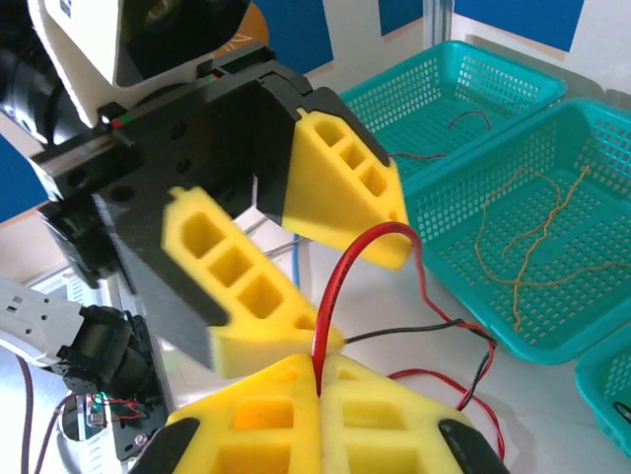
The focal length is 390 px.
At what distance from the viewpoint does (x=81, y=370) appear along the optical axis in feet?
1.383

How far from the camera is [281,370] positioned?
0.270 feet

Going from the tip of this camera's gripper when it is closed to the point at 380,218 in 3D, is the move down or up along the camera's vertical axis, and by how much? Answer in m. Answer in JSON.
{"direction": "up", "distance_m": 0.040}

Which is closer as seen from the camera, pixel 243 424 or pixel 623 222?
pixel 243 424

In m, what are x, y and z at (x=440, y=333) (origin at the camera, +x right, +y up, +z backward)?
(0.159, -0.120, -0.484)

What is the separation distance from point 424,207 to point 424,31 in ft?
1.511

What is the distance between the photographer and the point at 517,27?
63.9 cm

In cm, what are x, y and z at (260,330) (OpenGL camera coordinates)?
(-1.4, -2.4, -10.0)

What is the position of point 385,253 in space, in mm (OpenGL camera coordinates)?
(27, -6, -145)

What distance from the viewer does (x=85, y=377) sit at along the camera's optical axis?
42.6cm

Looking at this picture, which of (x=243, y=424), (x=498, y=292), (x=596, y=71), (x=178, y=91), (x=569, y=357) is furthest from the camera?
(x=596, y=71)

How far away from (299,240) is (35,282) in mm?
501

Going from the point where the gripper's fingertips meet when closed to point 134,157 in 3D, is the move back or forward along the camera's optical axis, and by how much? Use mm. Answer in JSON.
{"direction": "forward", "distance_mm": 22}

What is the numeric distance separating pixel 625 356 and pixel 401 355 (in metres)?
0.220

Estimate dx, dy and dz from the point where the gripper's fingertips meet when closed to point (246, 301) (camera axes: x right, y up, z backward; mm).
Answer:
(-19, 16, -11)

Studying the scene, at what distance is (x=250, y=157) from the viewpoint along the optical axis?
0.162 metres

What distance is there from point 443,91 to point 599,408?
2.044 ft

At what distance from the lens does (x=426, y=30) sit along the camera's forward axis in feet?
2.542

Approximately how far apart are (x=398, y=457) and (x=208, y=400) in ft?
0.113

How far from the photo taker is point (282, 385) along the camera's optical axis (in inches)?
2.98

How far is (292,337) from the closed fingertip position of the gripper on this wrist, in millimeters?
13

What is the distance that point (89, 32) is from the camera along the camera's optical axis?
3.77 inches

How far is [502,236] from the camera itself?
0.545 metres

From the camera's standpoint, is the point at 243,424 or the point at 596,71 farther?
the point at 596,71

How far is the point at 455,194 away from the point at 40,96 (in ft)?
1.619

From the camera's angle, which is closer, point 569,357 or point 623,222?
point 569,357

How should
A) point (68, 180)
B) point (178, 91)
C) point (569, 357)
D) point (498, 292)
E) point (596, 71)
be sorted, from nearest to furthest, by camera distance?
point (68, 180) → point (178, 91) → point (569, 357) → point (498, 292) → point (596, 71)
